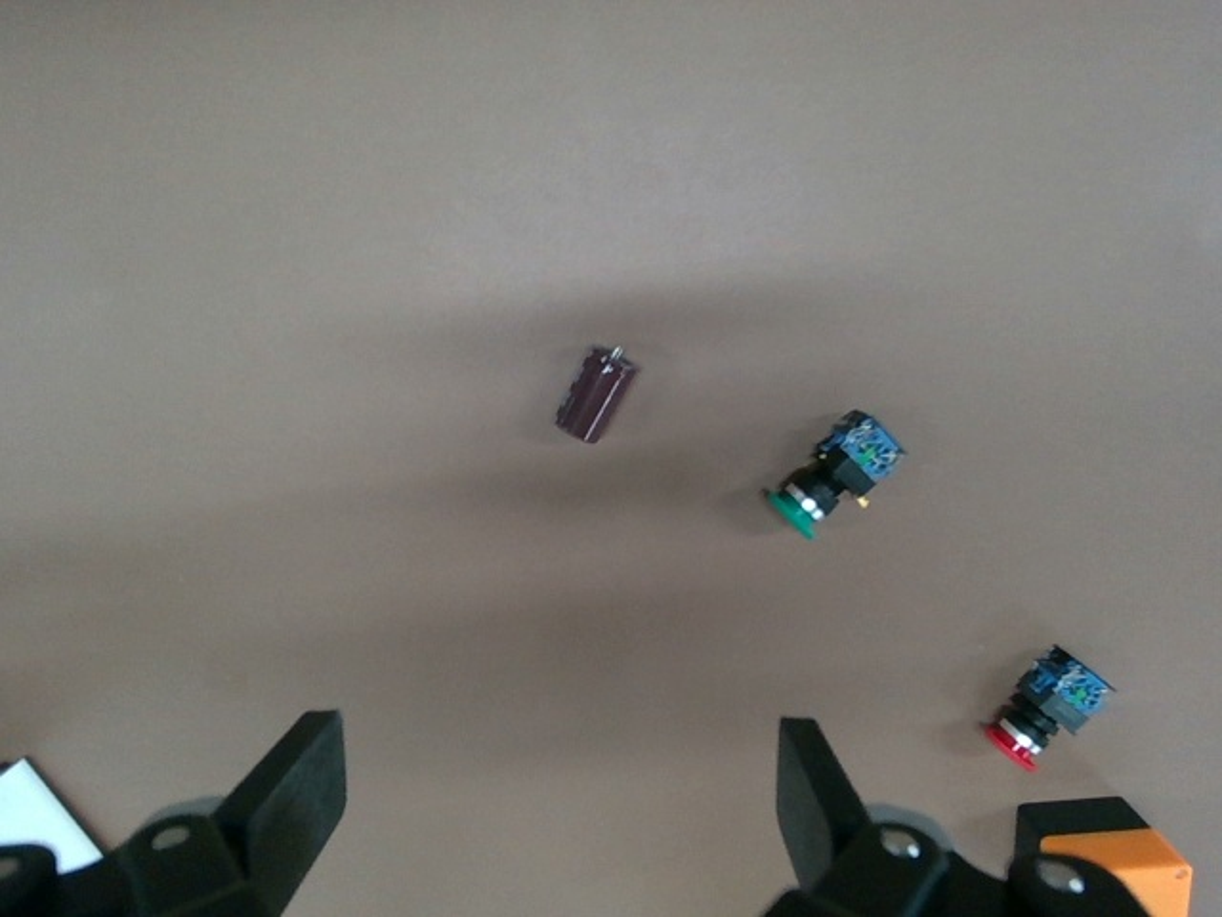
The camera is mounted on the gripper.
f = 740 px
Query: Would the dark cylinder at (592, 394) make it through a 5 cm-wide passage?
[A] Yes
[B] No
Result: [A] Yes
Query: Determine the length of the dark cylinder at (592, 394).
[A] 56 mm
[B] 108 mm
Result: [A] 56 mm
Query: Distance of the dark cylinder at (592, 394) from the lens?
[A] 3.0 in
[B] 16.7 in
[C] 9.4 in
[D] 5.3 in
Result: [B] 16.7 in
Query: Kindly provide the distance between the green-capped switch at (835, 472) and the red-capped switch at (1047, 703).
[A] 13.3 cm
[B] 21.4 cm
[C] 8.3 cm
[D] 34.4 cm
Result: [B] 21.4 cm
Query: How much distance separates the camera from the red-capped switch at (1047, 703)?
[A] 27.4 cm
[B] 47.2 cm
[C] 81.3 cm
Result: [B] 47.2 cm
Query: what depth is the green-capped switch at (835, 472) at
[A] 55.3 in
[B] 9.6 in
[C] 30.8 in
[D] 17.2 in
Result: [D] 17.2 in
